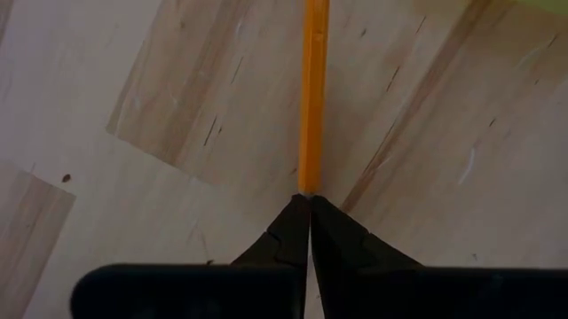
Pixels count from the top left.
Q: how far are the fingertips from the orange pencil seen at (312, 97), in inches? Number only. 1.7
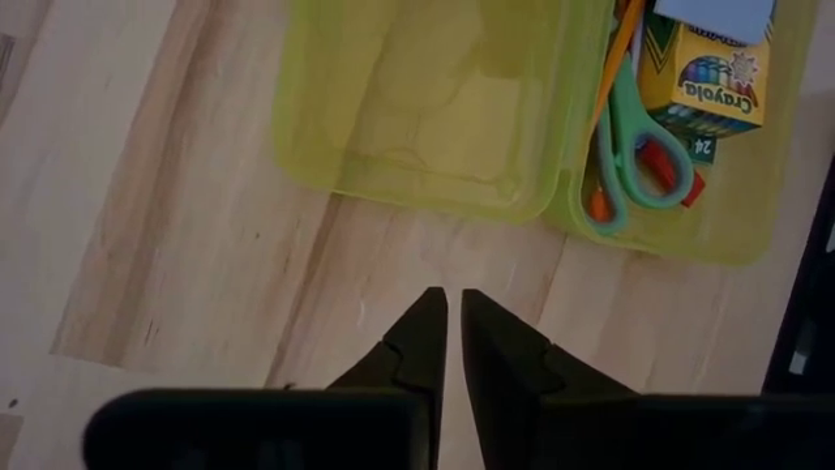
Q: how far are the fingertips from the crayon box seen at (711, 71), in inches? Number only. 8.9
